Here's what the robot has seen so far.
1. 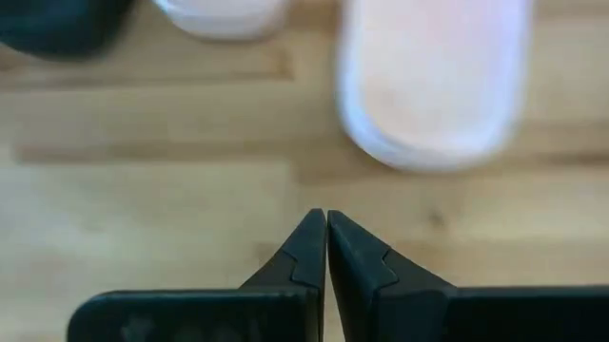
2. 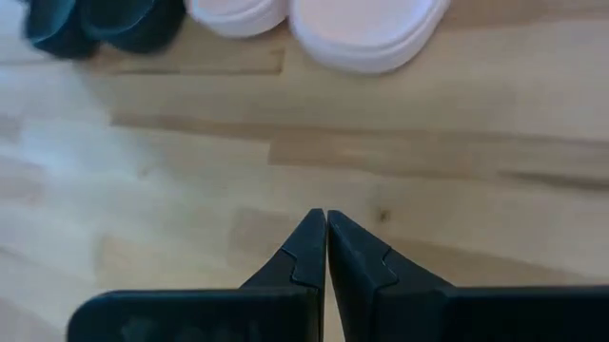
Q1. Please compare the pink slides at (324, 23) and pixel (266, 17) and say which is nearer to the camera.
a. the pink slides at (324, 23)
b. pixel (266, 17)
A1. a. the pink slides at (324, 23)

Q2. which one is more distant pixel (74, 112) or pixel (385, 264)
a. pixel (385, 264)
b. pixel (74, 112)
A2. b. pixel (74, 112)

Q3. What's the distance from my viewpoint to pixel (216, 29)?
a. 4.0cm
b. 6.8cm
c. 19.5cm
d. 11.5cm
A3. c. 19.5cm

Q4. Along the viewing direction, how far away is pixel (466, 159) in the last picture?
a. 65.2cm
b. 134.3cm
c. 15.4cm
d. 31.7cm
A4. c. 15.4cm

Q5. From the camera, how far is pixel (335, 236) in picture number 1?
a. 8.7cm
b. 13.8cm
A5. a. 8.7cm

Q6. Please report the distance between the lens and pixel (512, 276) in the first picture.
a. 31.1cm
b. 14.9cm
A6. b. 14.9cm

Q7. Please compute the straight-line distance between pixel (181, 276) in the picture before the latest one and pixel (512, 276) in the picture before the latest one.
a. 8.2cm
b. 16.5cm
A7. b. 16.5cm

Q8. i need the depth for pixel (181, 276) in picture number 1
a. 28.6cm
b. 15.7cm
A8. b. 15.7cm

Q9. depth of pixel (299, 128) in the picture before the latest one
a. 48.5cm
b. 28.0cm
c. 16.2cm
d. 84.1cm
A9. c. 16.2cm

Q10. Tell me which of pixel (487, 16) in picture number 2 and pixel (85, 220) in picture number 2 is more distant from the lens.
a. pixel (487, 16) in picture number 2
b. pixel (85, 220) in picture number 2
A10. b. pixel (85, 220) in picture number 2

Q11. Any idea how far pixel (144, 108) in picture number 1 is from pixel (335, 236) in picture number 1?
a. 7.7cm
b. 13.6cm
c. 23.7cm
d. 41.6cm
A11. b. 13.6cm

